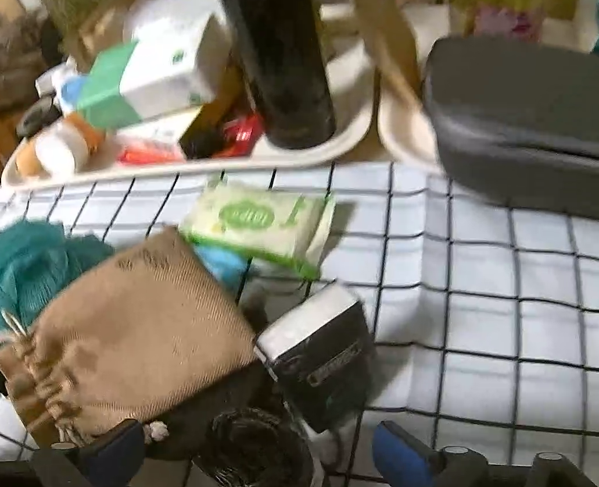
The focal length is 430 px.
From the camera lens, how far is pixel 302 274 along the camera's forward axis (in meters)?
0.294

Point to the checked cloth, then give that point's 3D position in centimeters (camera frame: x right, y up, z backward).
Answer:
[498,325], at (12.4, -4.6, -24.7)

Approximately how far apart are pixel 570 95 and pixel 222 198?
10.58 inches

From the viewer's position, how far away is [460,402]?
0.736 ft

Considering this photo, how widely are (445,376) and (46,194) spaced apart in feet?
1.405

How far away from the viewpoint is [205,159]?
381 millimetres

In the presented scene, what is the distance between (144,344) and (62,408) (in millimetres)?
58

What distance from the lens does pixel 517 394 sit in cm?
22.0

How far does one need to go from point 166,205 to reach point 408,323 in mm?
226

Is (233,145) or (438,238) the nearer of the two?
(438,238)

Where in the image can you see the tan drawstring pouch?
(138, 337)

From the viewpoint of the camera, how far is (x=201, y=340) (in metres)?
0.208

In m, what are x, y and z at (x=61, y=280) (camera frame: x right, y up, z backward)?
(-0.141, -0.018, -0.232)

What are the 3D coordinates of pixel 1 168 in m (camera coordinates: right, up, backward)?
(-0.536, 0.163, -0.661)

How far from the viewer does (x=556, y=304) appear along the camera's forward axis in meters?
0.246

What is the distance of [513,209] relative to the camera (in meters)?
0.296

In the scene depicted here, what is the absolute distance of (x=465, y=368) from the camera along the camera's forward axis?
23.6 centimetres

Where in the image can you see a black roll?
(260, 459)

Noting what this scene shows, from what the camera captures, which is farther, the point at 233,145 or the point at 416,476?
the point at 233,145

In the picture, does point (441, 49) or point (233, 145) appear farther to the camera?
point (233, 145)
